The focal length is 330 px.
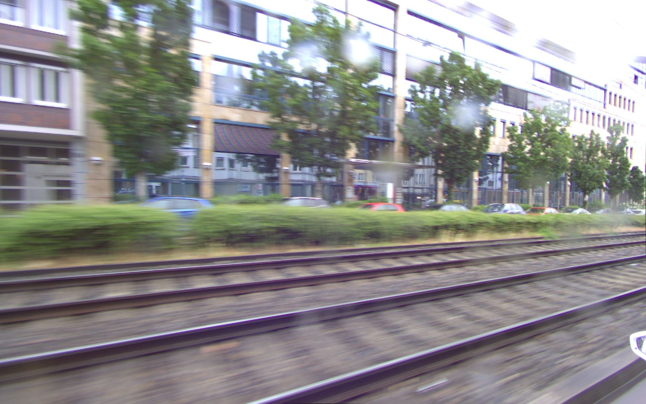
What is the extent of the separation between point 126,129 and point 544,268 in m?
14.4

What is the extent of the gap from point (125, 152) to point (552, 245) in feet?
55.6

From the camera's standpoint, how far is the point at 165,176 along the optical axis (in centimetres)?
1783

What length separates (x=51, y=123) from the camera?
1523cm

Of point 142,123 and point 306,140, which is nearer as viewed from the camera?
point 142,123

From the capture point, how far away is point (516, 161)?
2886 cm

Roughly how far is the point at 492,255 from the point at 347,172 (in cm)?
1555

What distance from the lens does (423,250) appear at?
9.47 meters

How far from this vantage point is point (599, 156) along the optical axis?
129ft

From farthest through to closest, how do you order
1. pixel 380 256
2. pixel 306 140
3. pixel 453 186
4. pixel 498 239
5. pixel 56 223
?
pixel 453 186, pixel 306 140, pixel 498 239, pixel 380 256, pixel 56 223

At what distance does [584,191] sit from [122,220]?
43.4m

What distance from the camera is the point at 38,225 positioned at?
20.2 feet

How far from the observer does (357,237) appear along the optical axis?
33.1 ft

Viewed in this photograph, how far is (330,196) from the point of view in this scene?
2329 centimetres

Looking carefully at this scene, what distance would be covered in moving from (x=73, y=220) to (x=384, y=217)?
26.0 ft

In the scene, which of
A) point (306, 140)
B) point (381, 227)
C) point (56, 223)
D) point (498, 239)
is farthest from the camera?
point (306, 140)

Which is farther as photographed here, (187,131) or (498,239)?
(187,131)

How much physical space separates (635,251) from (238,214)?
42.2 feet

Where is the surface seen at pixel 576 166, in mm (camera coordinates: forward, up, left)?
(35138, 3876, -26580)

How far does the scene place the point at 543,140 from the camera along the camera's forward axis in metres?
30.4

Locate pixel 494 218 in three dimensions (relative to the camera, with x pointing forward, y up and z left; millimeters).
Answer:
(14253, -584, -7258)

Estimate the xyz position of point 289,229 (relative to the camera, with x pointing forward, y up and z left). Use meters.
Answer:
(8.84, -0.65, 0.95)

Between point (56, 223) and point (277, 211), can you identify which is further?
point (277, 211)
